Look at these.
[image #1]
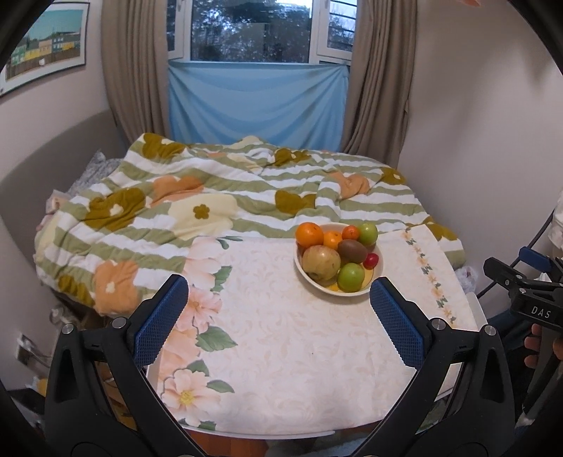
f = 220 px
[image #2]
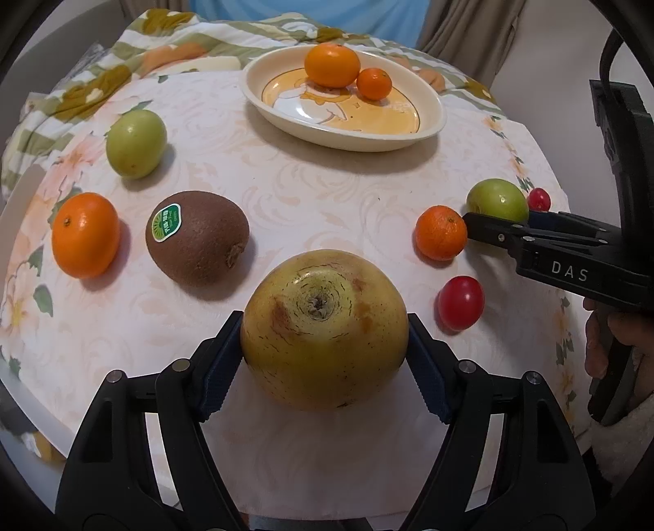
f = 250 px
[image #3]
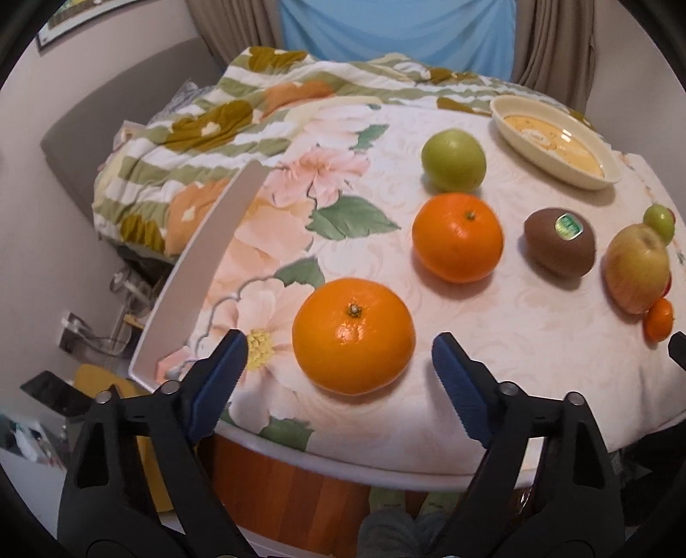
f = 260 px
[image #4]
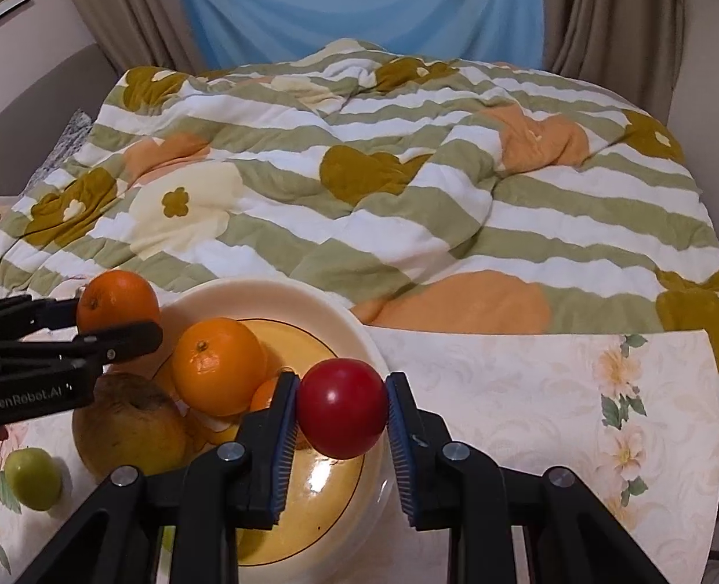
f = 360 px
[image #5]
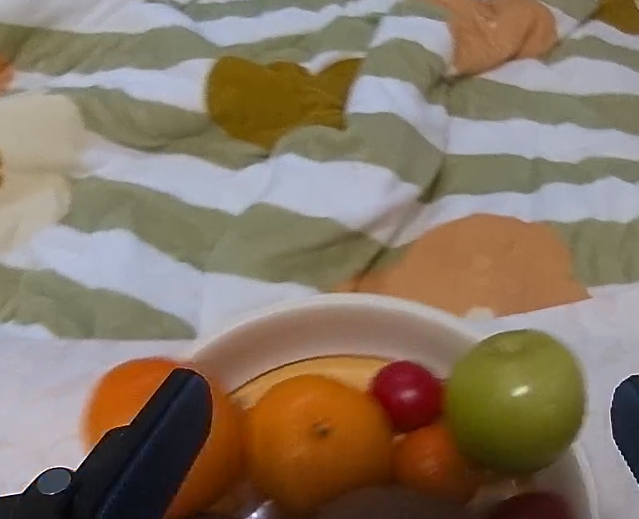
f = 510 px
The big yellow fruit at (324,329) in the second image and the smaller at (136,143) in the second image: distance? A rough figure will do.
18 centimeters.
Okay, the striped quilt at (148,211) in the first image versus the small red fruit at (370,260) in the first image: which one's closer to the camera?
The small red fruit.
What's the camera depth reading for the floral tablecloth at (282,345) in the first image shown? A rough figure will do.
31 centimeters.
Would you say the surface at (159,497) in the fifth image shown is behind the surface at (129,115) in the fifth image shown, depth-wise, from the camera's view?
No.
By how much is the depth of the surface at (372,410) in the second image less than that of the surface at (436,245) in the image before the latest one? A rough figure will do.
33 centimeters.
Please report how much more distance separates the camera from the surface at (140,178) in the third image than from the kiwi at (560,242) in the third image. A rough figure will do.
48 centimeters.
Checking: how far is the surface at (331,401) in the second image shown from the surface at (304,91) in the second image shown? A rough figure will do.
26 centimeters.
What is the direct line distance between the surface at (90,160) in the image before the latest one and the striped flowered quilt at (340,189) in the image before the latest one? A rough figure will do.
82 centimeters.
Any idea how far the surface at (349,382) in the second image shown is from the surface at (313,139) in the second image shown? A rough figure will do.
16 centimeters.
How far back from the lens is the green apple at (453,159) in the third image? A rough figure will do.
18 centimeters.
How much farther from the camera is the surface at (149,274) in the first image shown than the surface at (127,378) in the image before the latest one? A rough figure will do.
42 centimeters.
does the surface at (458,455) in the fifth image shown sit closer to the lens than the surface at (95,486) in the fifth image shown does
No.
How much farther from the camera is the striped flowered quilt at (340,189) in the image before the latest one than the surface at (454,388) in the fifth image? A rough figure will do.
40 centimeters.
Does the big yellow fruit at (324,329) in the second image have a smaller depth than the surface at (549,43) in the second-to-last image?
Yes.
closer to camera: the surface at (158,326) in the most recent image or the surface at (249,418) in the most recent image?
The surface at (249,418) in the most recent image.
